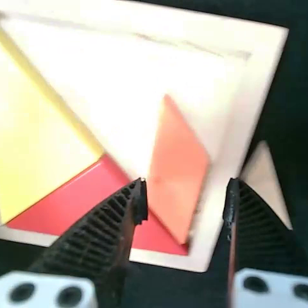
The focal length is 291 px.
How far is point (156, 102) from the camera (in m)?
0.124
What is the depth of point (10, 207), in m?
0.147
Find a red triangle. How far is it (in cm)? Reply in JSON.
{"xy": [86, 202], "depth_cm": 14.3}
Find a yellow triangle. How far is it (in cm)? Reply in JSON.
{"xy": [32, 135], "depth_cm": 13.0}
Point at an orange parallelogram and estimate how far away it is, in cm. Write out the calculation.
Position in the image: (175, 169)
Endpoints: (150, 165), (205, 175)
Apparent size = sqrt((205 - 150)**2 + (175 - 165)**2) = 56 px
Real size ~ 2.7 cm
Depth = focal length * real size / apparent size = 291 * 2.7 / 56 = 14.0 cm
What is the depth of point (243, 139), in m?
0.127
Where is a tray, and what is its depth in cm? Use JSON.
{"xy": [257, 77], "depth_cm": 11.5}
